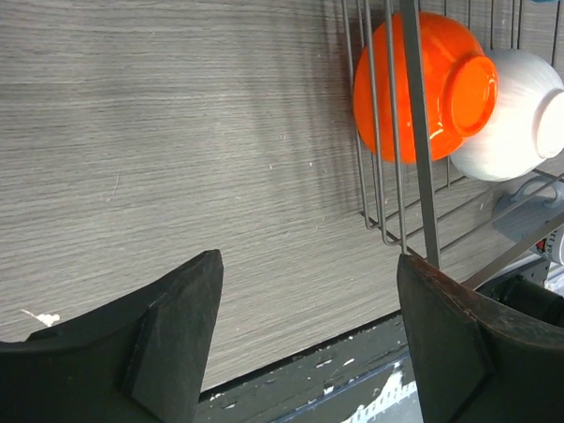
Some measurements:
How far off is point (522, 329) from point (243, 379)?
[a] 0.65 m
[b] 0.31 m
[c] 1.39 m
[b] 0.31 m
what is distance of point (435, 102) to the camera
[a] 0.16 m
[b] 0.37 m
[c] 0.24 m
[c] 0.24 m
Along the viewing direction, how far away is point (243, 379)?
[a] 0.14 m
[b] 0.22 m
[c] 0.34 m
[c] 0.34 m
the depth at point (522, 329)?
[a] 0.34 m
[b] 0.03 m
[c] 0.16 m
[d] 0.07 m
[d] 0.07 m
Now determine: point (165, 348) or point (267, 31), which is farther from the camera?
[a] point (267, 31)
[b] point (165, 348)
[a] point (267, 31)
